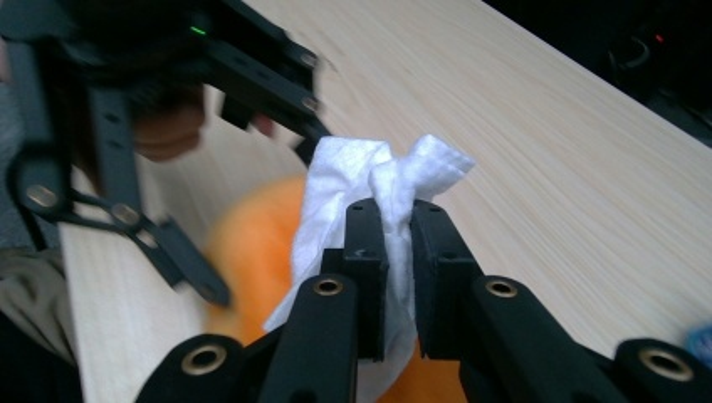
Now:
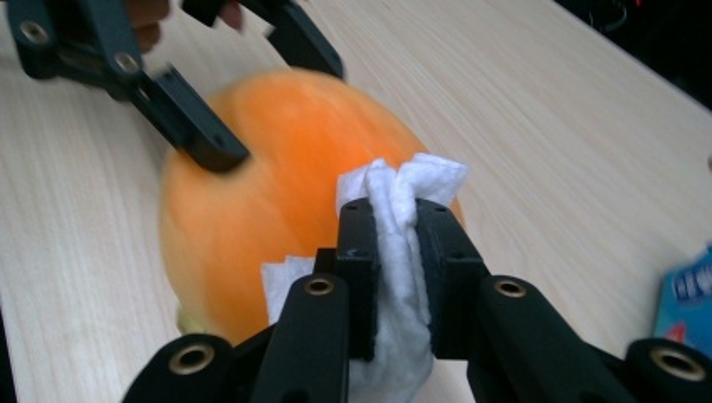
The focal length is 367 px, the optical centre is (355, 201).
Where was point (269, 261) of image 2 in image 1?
hidden
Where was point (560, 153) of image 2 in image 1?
[577, 209]
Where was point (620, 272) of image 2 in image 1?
[642, 331]
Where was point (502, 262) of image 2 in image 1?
hidden
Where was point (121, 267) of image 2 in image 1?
[176, 325]
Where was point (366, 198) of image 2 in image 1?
moved
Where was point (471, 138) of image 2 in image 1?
[489, 197]
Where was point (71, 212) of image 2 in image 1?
[135, 274]
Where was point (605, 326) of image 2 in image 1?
hidden
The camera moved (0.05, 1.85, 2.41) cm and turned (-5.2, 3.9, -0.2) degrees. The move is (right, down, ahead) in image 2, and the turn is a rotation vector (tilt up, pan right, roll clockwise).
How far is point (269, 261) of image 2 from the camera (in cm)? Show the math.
In image 1: hidden, so can't triangulate
Depth ≈ 9.8 cm
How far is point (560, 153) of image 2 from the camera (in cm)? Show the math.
In image 1: (577, 209)
Lens distortion: small
Without the rotation = (577, 209) rotated by (5.2, -3.9, 0.2) degrees = (545, 177)
Parallax in y = 177 - 153 = 24 px
Pixels from centre = 177 - 201 = -24 px
Depth = (focal length · move down - pixels from centre · move ahead) / parallax = (367 · 1.85 - (-24) · 2.41) / 24 = (678.95 - (-57.84)) / 24 = 736.79 / 24 = 30.7 cm
